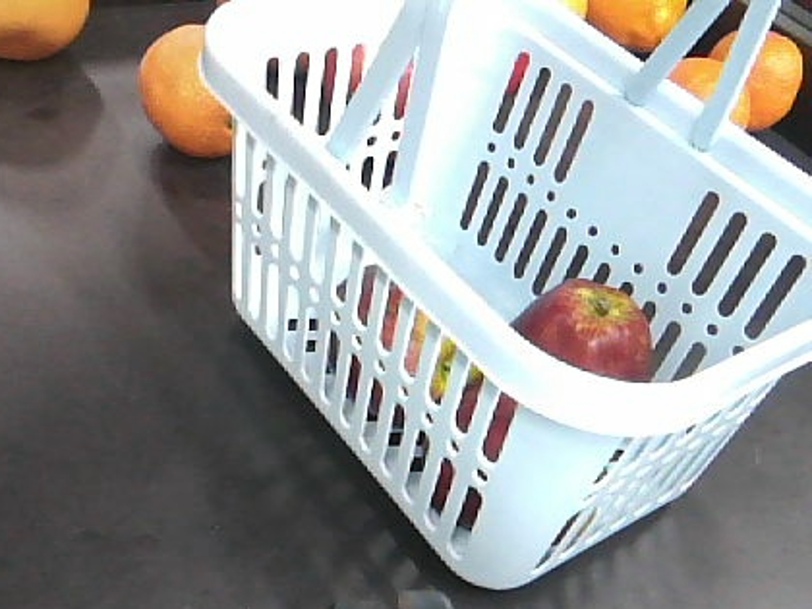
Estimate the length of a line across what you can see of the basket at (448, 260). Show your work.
Physical span ≈ 24.7 cm
Edges: (265, 344), (737, 129)
Span in pixels = √((737 − 265)² + (344 − 129)²) = 519 px
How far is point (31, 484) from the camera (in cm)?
43.8
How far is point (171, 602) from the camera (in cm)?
40.9
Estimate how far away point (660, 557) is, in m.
0.475
